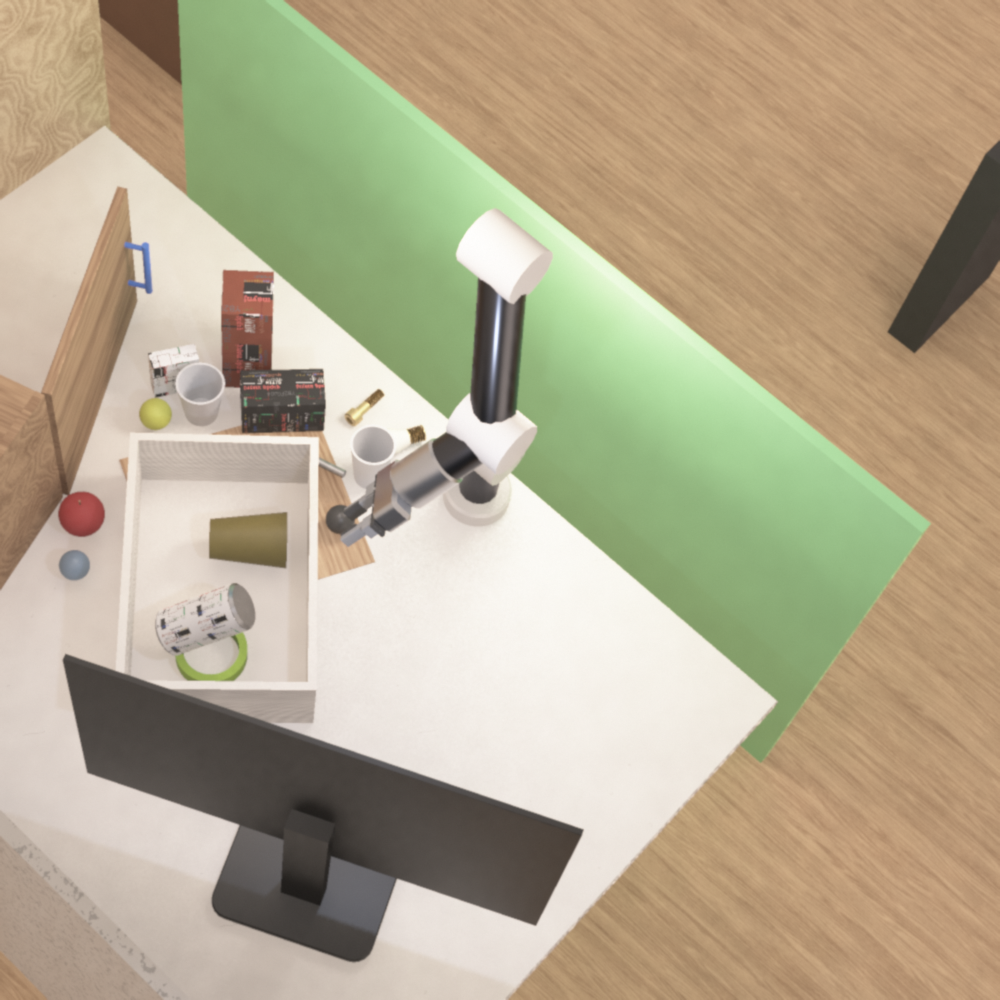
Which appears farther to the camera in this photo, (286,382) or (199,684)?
(286,382)

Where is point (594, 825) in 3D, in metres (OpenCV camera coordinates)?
(0.128, 0.441, 2.572)

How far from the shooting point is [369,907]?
8.116 feet

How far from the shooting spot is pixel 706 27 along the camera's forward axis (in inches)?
159.98

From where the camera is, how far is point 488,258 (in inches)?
84.05

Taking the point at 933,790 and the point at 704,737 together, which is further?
the point at 933,790

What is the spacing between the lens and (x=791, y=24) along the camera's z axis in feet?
13.44

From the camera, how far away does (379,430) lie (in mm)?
2718

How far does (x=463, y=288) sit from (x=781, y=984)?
1.25 metres

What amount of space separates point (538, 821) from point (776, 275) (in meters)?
1.99

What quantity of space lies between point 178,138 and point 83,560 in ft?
4.58

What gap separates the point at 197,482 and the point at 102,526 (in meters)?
0.15

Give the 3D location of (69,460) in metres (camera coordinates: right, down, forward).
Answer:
(-0.602, -0.055, 2.654)

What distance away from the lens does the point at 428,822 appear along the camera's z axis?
2.14 m

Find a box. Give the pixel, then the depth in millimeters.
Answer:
(282, 400), 2728 millimeters

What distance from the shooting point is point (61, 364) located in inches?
97.58

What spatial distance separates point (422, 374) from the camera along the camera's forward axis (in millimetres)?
3229

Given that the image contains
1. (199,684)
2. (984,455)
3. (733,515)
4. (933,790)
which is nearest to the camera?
(199,684)
